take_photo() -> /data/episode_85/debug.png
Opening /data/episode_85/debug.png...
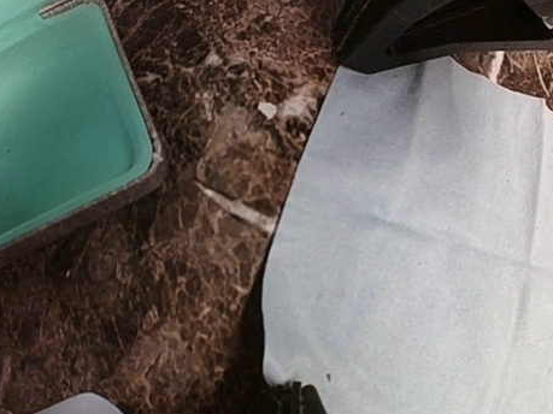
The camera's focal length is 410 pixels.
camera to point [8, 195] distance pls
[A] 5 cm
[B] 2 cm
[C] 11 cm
C
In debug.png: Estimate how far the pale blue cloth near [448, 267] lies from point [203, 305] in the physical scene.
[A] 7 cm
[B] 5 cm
A
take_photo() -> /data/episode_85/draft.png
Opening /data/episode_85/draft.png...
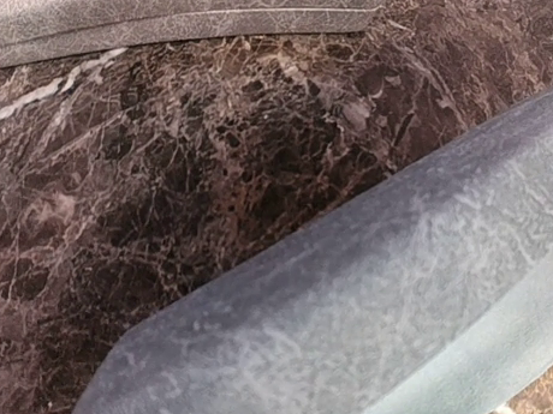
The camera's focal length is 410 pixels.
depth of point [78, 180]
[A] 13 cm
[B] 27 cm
A
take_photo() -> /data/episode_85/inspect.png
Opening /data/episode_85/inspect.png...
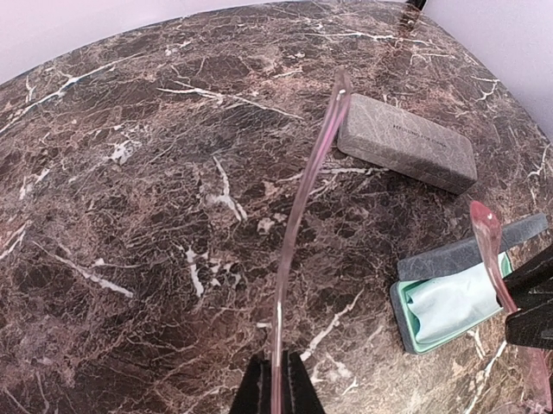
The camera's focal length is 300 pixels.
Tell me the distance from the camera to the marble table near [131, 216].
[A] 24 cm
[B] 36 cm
A
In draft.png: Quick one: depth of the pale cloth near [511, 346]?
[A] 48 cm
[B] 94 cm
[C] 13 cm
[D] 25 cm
C
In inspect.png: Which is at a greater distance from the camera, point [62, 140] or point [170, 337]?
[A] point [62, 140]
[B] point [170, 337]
A
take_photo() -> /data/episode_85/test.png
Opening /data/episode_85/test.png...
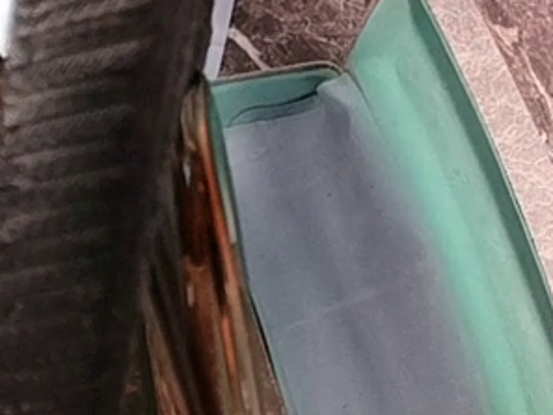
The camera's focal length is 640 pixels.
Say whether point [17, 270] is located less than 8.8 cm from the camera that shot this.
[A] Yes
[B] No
A
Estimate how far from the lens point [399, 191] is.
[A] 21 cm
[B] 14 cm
A
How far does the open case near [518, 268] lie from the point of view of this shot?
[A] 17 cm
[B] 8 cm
A
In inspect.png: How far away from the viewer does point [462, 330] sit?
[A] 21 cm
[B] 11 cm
A
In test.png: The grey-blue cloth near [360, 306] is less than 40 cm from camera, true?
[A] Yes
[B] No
A
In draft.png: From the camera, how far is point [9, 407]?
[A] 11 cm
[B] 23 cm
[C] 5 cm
A
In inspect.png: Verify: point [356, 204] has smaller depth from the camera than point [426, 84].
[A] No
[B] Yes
B
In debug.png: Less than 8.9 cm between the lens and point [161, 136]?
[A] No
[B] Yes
A
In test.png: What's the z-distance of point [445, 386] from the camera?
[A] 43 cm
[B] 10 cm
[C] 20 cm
C
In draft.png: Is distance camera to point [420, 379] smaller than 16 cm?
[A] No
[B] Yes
B
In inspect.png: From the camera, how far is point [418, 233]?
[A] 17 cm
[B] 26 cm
B
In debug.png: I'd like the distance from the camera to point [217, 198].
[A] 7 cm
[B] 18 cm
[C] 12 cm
C
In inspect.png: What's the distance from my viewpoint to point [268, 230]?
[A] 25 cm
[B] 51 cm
A
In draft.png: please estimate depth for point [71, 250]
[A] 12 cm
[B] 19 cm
A
